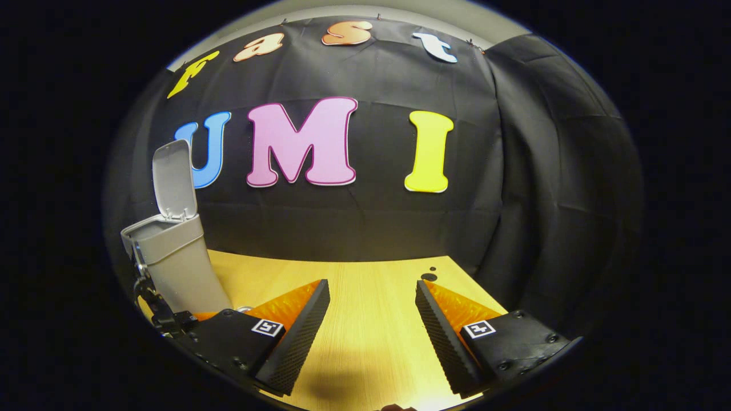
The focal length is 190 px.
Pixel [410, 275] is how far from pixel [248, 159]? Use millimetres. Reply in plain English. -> Straight-line distance, pixel [248, 159] to pixel [410, 275]: 723 mm.
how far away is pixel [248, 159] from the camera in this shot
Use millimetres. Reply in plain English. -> From the viewpoint of this photo, pixel [248, 159] is 484 mm away.
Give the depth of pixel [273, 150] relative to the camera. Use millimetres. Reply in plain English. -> Pixel [273, 150] is at a depth of 489 mm.
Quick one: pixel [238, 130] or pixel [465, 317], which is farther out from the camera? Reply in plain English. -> When pixel [465, 317] and pixel [238, 130] are compared by camera distance, the farther is pixel [238, 130].
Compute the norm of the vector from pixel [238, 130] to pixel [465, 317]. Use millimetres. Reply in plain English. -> Between pixel [238, 130] and pixel [465, 317], the distance is 720 mm.
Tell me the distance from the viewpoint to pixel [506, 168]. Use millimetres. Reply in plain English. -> Measured from the camera, pixel [506, 168] is 649 mm away.
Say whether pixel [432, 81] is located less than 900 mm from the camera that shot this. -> yes
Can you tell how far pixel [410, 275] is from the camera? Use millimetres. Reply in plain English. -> In camera coordinates, pixel [410, 275] has a depth of 612 mm.
